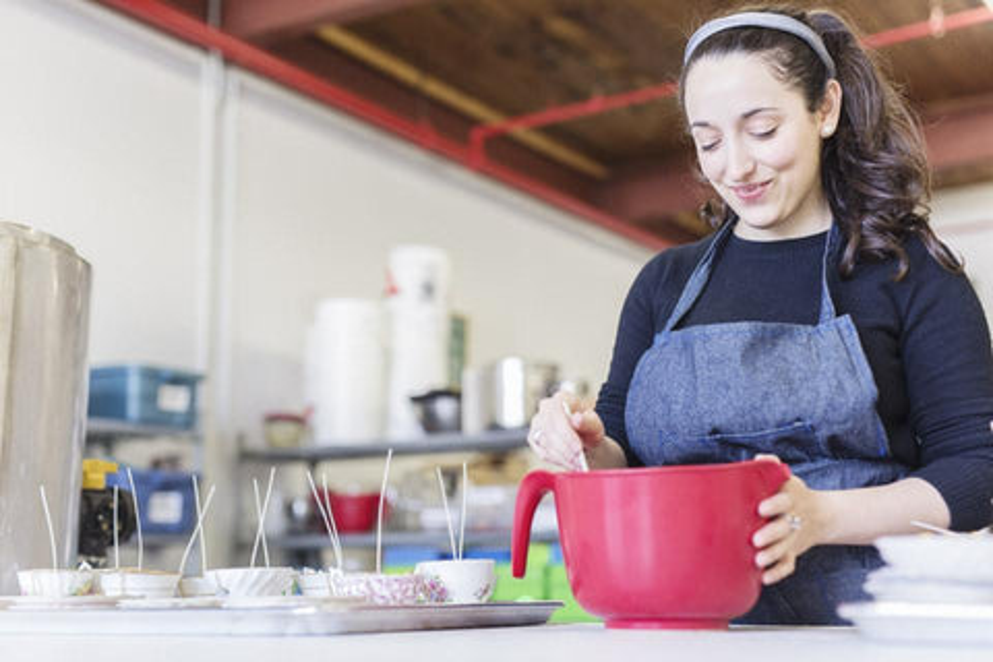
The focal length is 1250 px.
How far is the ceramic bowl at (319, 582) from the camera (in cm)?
131.5
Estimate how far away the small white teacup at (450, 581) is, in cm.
131.7
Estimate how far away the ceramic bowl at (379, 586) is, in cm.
122.8
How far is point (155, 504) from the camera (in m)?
4.195
